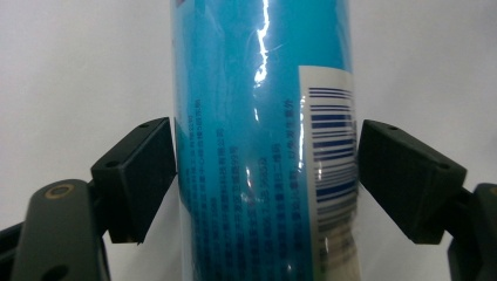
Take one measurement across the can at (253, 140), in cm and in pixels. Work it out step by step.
Actual size ~ 5.1 cm
Opposite edges: (178, 142), (357, 138)
Size in pixels = sqrt((357 - 178)**2 + (142 - 138)**2) = 179 px
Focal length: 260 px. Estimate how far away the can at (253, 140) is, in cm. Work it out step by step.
Distance from the camera = focal length * actual size / size in pixels = 260 * 5.1 / 179 = 7.4 cm
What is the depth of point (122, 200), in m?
0.07
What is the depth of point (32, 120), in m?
0.12
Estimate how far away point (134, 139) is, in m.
0.08
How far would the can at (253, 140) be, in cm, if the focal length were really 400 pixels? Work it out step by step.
Distance from the camera = focal length * actual size / size in pixels = 400 * 5.1 / 179 = 11.4 cm
